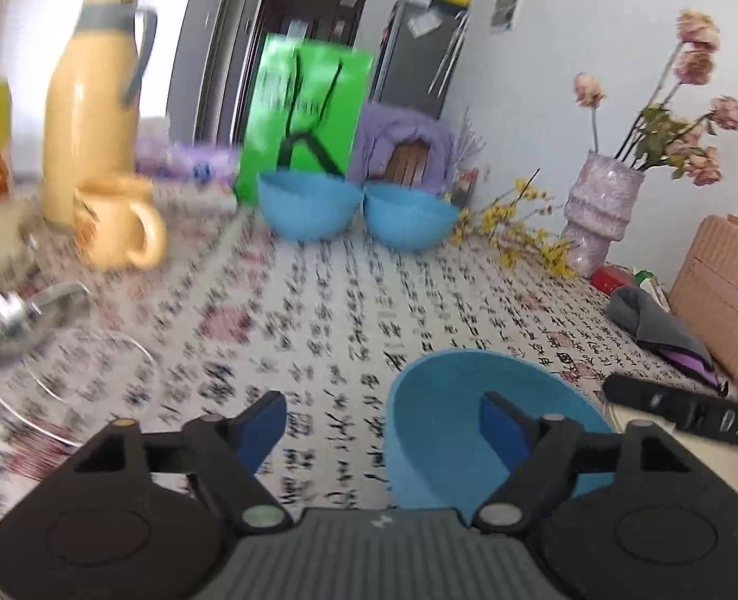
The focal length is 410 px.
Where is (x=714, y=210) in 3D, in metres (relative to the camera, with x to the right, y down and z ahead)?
(0.800, -0.209, 0.670)

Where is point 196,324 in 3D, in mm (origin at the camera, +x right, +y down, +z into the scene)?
(-146, 20, 321)

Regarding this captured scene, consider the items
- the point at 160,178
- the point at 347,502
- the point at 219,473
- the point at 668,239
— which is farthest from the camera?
the point at 668,239

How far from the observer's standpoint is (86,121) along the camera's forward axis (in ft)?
1.16

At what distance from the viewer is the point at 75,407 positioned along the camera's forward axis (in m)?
0.21

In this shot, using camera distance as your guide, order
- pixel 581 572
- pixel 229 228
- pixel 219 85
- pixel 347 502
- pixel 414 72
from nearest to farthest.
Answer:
pixel 581 572 → pixel 347 502 → pixel 229 228 → pixel 414 72 → pixel 219 85

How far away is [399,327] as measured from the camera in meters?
0.40

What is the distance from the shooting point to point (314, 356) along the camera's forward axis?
32.5cm

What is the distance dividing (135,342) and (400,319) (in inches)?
9.87

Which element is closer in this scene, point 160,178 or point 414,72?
point 160,178

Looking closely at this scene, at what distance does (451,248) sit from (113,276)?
19.46 inches

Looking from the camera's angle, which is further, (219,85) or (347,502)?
(219,85)

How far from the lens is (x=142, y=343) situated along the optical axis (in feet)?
0.92

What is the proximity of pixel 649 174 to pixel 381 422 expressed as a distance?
1091mm

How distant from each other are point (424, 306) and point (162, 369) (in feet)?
0.93

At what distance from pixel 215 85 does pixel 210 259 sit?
12.443ft

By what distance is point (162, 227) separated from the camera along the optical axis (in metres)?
0.34

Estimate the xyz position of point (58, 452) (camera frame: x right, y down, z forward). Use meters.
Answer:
(-0.184, 0.090, 0.175)

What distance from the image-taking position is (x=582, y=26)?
1196mm

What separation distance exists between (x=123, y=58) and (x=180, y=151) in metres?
0.25

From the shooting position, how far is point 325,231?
0.51 m

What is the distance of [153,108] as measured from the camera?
222.6 cm

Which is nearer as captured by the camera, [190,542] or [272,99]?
[190,542]
